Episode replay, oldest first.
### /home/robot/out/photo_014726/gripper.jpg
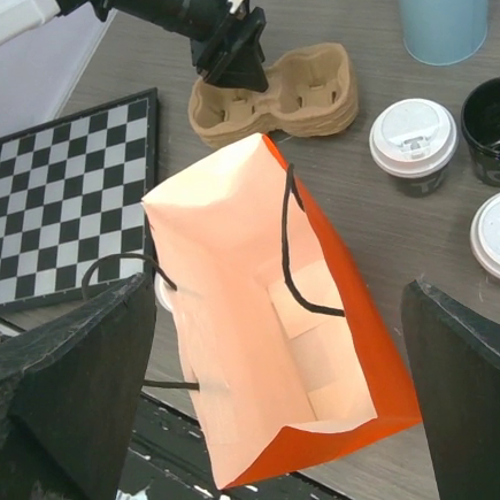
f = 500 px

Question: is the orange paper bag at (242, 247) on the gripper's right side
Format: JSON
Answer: {"result": false}

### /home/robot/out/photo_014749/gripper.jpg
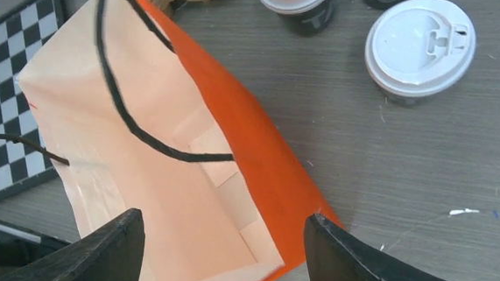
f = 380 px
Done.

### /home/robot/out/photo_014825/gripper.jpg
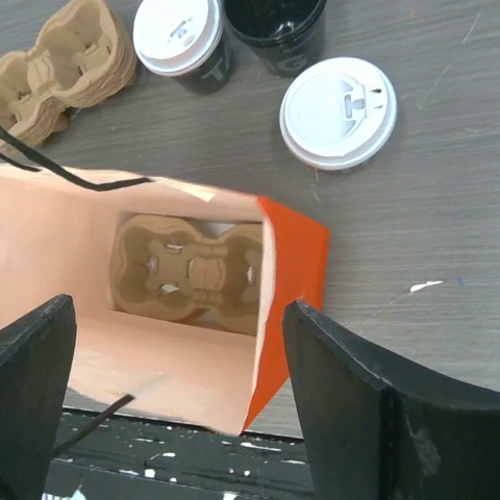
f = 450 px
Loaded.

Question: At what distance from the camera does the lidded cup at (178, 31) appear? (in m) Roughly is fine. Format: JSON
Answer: {"result_m": 0.41}

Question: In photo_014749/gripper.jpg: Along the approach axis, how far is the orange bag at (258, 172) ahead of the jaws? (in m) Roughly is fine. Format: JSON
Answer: {"result_m": 0.07}

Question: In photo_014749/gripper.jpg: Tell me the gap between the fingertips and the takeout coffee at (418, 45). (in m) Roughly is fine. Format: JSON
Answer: {"result_m": 0.28}

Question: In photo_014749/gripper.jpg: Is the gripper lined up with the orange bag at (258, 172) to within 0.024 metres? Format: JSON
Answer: {"result": false}

